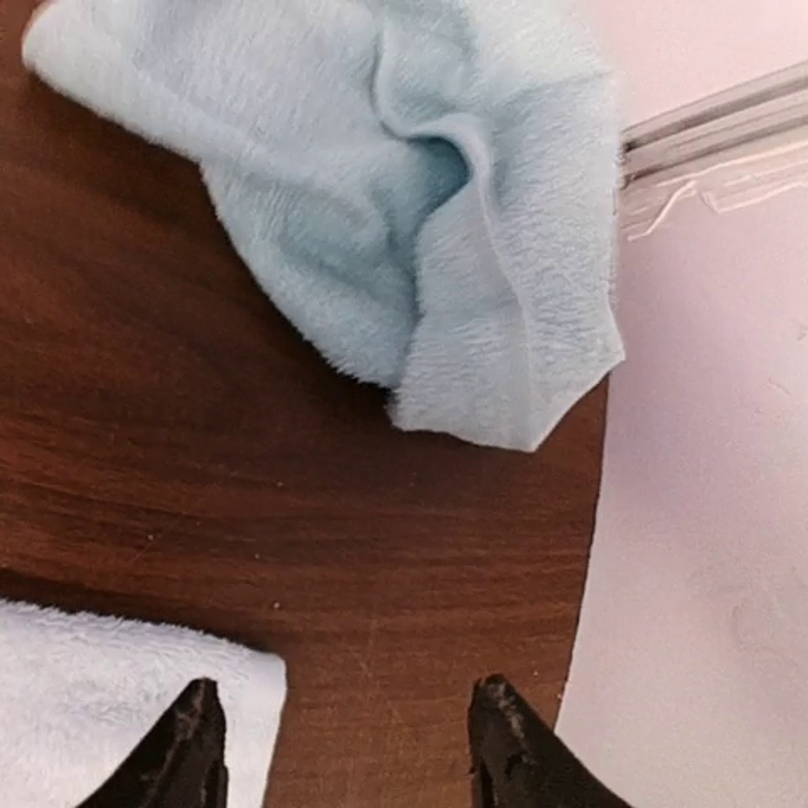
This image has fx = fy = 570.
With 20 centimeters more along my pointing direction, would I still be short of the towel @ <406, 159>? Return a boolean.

false

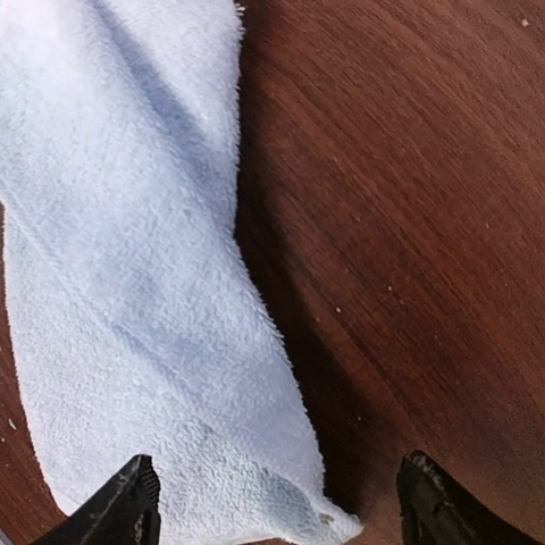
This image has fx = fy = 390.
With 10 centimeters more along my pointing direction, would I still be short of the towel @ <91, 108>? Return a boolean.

false

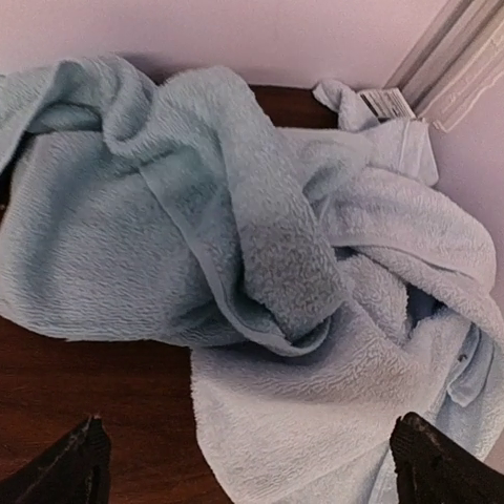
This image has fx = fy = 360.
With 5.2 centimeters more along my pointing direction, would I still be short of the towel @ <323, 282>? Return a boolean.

true

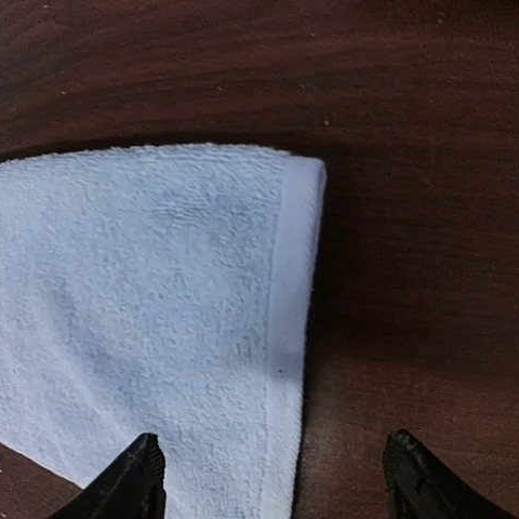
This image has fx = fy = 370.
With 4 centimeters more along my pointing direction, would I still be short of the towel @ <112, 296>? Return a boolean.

true

